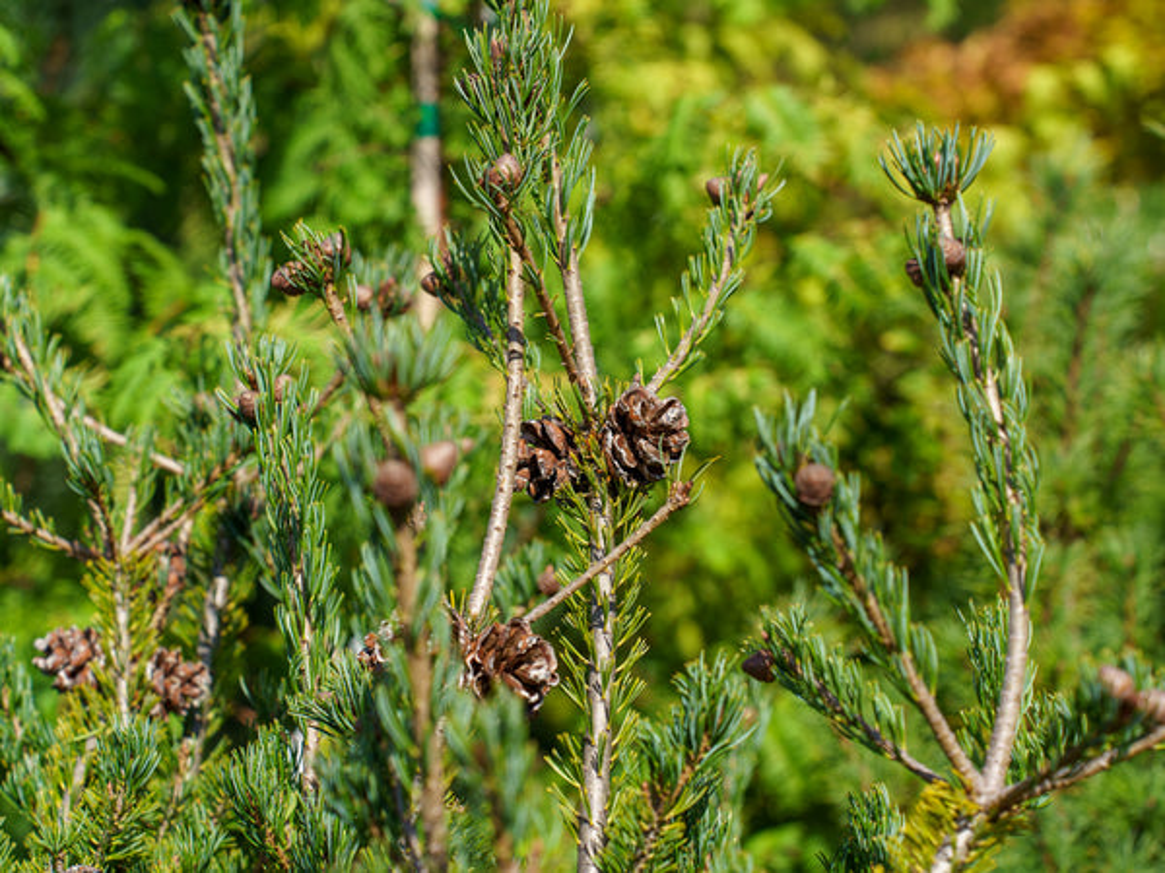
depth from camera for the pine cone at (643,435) 9.4 inches
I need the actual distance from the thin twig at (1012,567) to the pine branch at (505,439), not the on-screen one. 4.9 inches
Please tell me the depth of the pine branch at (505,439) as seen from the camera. 9.7 inches
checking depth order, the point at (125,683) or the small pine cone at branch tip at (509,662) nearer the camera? The small pine cone at branch tip at (509,662)
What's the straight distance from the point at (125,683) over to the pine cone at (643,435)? 6.9 inches
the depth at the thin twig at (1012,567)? 9.0 inches
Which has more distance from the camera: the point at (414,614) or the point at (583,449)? The point at (583,449)
